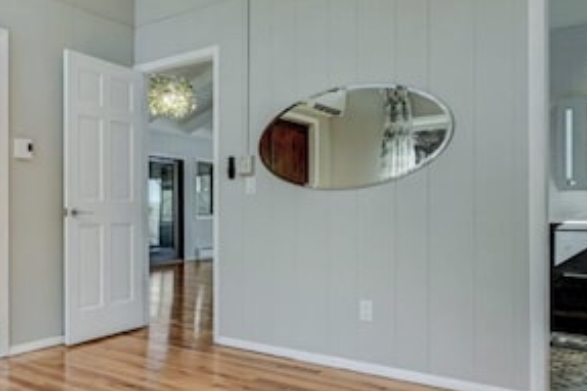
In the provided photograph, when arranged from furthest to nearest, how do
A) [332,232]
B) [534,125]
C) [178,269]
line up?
[178,269] > [332,232] > [534,125]

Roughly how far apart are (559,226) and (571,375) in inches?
61.6

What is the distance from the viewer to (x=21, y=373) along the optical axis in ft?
10.1

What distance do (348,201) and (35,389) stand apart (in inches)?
80.8

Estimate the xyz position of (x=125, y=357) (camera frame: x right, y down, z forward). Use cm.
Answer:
(-108, 103, 353)

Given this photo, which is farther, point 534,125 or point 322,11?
point 322,11

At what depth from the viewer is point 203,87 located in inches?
350

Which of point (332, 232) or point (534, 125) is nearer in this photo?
point (534, 125)

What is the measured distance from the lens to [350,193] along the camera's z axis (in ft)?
11.6

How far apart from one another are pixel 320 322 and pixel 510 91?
1661mm

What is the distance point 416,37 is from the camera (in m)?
3.36

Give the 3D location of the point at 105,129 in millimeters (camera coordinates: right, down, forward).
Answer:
(-1390, -480, 4032)

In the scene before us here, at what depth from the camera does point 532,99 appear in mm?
3046

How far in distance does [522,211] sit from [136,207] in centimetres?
263

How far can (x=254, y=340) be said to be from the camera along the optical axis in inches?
151

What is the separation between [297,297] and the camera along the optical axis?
3.70m

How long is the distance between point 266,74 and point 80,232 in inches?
65.8

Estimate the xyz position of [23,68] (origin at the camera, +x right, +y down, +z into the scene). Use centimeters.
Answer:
(-179, -84, 355)

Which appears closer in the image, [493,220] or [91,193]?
[493,220]

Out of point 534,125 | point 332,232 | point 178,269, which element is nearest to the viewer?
point 534,125

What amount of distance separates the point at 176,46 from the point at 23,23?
44.1 inches

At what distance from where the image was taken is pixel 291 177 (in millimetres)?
3715

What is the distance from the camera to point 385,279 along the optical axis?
3.40 m
